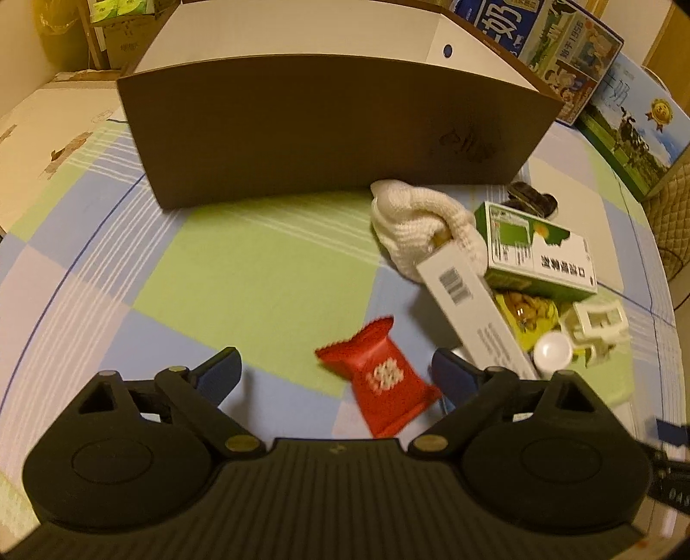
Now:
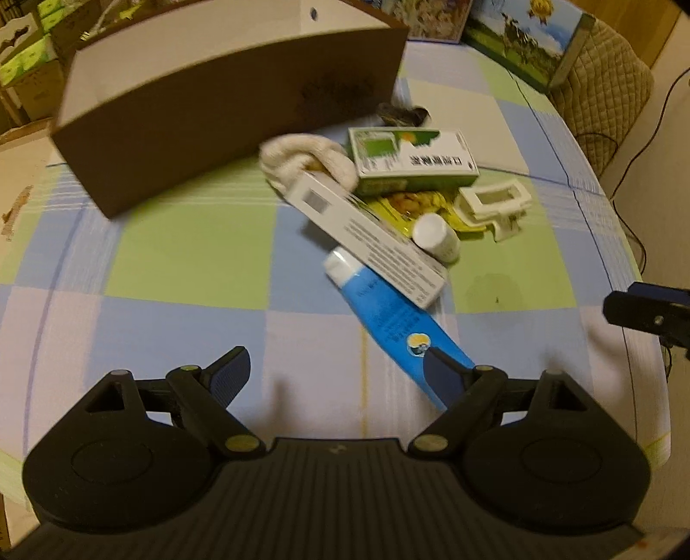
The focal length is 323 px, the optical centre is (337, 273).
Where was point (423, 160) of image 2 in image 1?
[552, 262]
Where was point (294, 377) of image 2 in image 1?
hidden
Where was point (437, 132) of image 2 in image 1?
[567, 233]
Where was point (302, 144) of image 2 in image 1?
[439, 205]
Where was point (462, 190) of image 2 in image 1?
[576, 305]
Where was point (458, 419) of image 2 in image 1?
on the gripper
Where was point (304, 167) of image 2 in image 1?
[433, 234]
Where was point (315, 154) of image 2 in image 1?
[449, 222]
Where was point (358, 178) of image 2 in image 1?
[487, 266]
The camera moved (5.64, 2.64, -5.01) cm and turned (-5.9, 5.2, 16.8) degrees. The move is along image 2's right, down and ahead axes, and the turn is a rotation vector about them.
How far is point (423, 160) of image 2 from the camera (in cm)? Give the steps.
Match in image 1: (552, 262)
Lens distortion: too large to triangulate
Depth by eye: about 26.5 cm
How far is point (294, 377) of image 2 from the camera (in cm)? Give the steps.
Match in image 1: hidden, so can't triangulate
Depth by eye: about 21.3 cm
